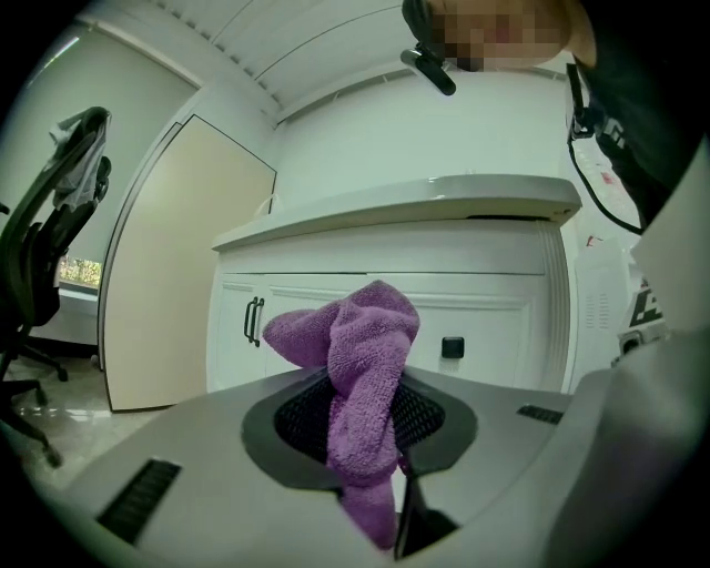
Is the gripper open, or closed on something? Closed on something
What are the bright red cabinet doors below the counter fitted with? The cabinet doors are white, not red
How far away does point (304,255) sit from the point where this was shot? 365 mm
How far from the cloth seen at (361,366) is the white sink cabinet seen at (477,317)? 214 mm
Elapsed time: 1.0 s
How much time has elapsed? The elapsed time is 1.0 s.
depth from camera for point (423,226) 270 mm
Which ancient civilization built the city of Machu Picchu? The Inca civilization built Machu Picchu.
What's the camera depth reading for the cloth seen at (361,366)? 86 mm
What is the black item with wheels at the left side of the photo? An office chair
